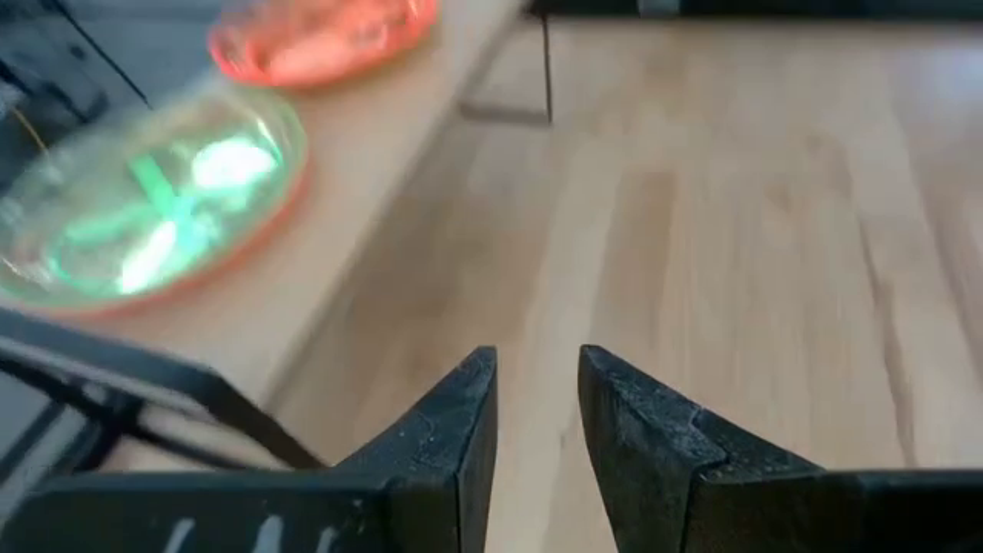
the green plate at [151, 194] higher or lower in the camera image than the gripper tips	higher
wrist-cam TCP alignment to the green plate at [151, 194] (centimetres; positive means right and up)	(-20.2, 0.8)
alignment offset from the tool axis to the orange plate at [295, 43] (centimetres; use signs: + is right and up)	(-15.4, 9.5)
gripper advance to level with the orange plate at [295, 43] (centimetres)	29.1
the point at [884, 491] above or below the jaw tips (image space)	below
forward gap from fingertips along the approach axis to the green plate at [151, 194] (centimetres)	17.6
